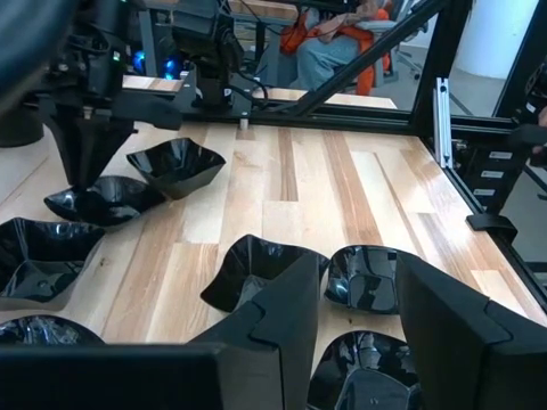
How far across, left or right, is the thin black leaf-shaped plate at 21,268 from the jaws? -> 0.27 meters to the left
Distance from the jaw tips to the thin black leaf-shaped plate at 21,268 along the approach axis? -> 0.17 meters
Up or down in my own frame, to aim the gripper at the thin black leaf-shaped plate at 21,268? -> down
